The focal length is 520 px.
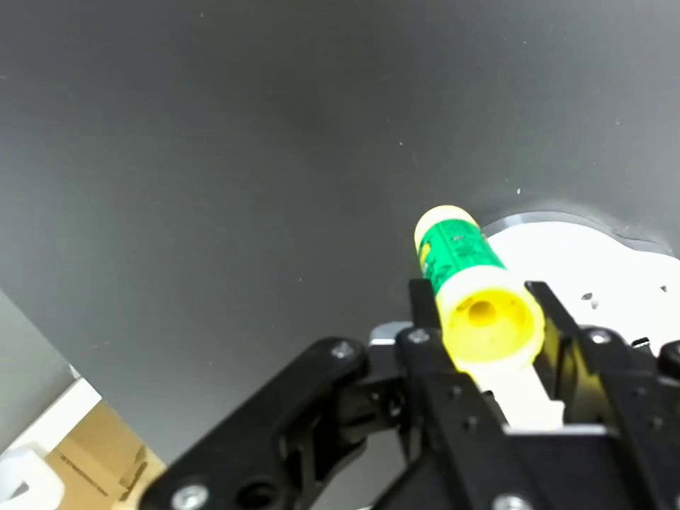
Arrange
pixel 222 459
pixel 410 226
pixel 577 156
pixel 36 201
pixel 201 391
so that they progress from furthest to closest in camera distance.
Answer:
1. pixel 201 391
2. pixel 36 201
3. pixel 410 226
4. pixel 577 156
5. pixel 222 459

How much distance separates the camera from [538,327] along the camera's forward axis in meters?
0.145

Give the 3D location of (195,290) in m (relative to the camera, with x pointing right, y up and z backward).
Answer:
(-0.103, -0.025, -0.386)

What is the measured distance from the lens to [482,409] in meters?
0.090

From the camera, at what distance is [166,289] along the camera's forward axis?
0.390 meters

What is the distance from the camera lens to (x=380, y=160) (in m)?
0.327

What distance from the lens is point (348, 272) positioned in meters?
0.364

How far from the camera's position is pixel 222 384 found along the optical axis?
0.424 meters

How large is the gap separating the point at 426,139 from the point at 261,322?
0.592 feet

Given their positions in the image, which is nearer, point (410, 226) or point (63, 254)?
point (410, 226)

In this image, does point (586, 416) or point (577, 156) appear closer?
point (586, 416)

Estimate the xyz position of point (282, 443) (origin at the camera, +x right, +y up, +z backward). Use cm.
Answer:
(-1.0, -3.3, -9.2)

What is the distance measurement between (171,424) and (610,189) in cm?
38.5

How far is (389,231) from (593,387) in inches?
9.84

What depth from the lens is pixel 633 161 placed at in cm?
30.4

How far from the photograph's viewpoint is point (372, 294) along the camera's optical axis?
0.370 m

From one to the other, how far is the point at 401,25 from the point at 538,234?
0.147 m

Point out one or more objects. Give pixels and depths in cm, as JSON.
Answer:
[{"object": "table", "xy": [216, 178], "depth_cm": 34.6}]
